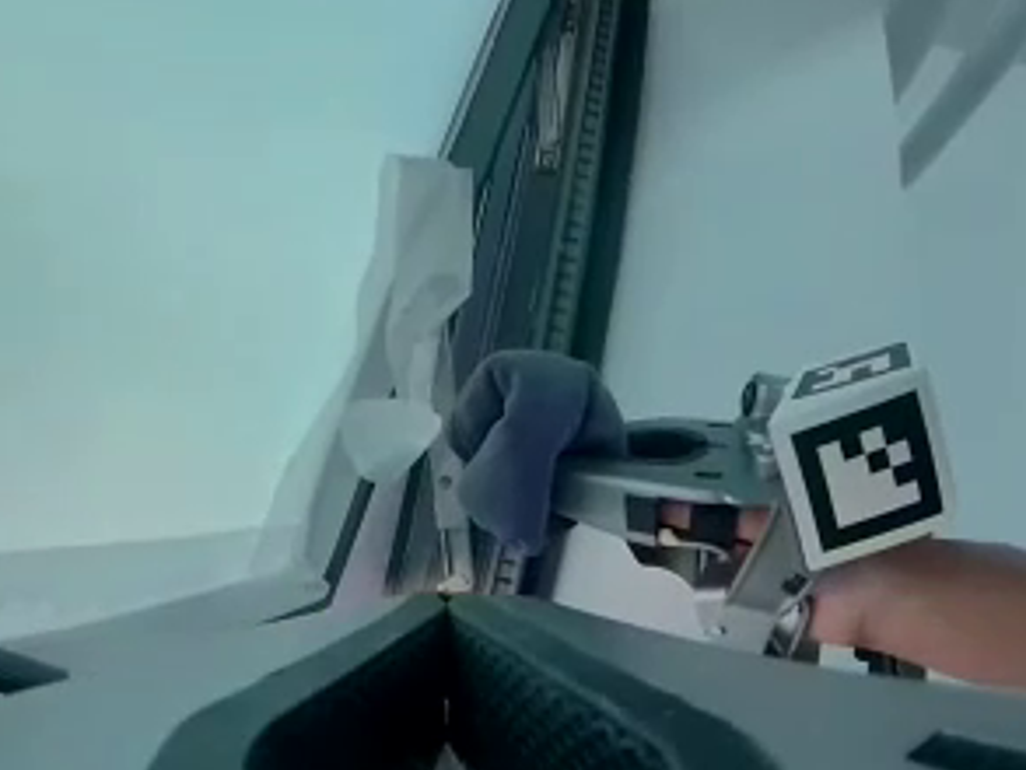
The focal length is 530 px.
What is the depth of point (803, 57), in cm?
43.5
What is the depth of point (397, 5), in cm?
38.4
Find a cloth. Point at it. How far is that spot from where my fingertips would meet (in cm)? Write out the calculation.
Where the fingertips would meet: at (473, 579), depth ~ 11.0 cm
Cloth: at (534, 407), depth ~ 24.6 cm
Ahead = object depth - fingertip depth = 24.6 - 11.0 = 13.6 cm
Right of the fingertips ~ 3.8 cm
Down from the fingertips ~ -2.0 cm
Straight-line distance = sqrt(ahead**2 + right**2 + down**2) = sqrt(13.6**2 + 3.8**2 + (-2.0)**2) = 14.3 cm
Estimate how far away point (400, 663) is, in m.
0.086
